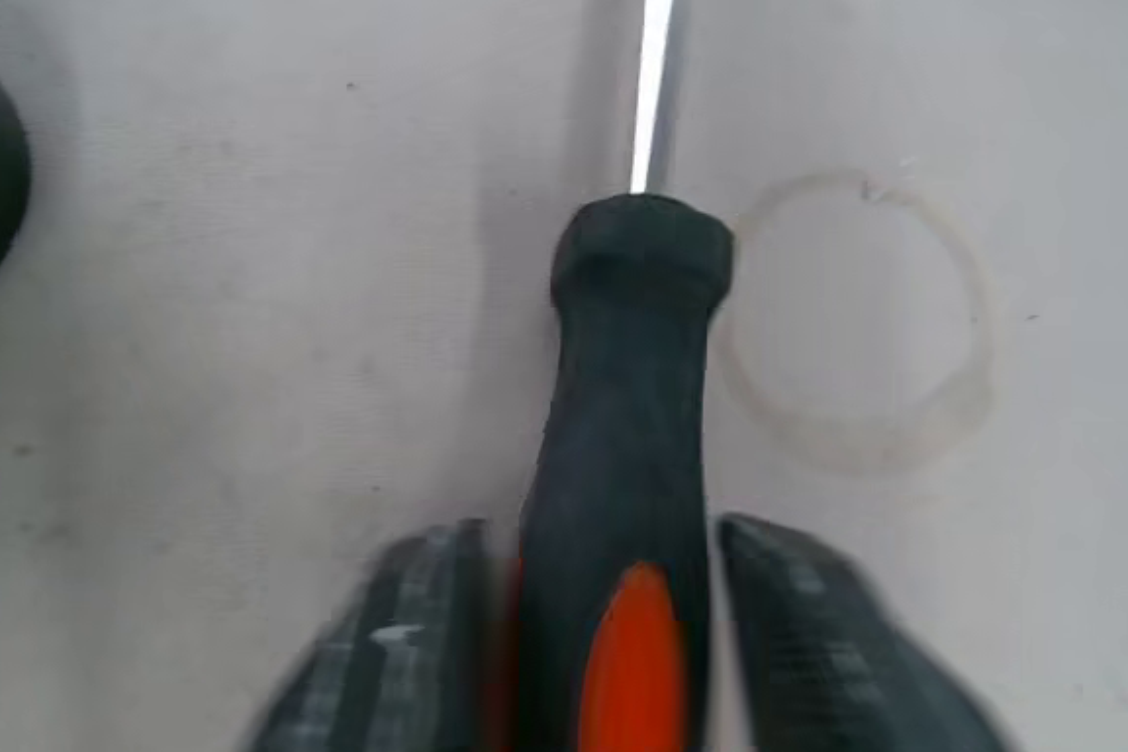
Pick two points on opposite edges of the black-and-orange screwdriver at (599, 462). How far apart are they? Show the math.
Actual span ≈ 2.0 cm
Endpoints: (540, 459), (702, 469)
Span in pixels = √((702 - 540)² + (469 - 459)²) = 162 px
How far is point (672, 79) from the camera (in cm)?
12.1
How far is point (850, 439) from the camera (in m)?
0.121
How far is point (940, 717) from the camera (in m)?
0.064
